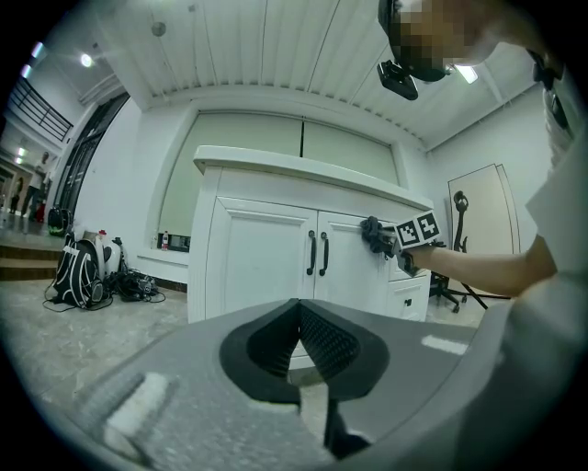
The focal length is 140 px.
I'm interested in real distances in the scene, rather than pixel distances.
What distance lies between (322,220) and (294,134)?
1886 millimetres

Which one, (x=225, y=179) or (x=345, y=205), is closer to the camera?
(x=225, y=179)

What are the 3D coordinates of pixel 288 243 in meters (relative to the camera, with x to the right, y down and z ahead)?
(-0.018, 0.030, 0.367)

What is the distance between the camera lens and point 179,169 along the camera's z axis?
1.38m

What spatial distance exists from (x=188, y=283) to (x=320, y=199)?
1.392 feet

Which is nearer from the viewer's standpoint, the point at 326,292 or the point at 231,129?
the point at 326,292

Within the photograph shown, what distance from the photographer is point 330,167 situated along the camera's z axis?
15.24 inches

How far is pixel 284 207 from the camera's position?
373 millimetres

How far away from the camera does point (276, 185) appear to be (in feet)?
1.23

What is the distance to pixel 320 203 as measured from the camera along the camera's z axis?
0.40 m

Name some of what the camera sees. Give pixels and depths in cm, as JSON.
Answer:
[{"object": "cabinet", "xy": [275, 261], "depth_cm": 35.2}]

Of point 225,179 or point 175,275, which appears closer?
point 225,179

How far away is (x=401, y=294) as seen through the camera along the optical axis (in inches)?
17.51

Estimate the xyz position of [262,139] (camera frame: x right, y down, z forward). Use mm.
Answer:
(-446, -1237, 1624)

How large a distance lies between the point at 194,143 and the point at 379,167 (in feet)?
9.16

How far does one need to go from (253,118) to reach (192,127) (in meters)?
0.92

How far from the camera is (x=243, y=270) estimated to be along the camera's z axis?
32.9cm

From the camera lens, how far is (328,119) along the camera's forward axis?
5.873ft
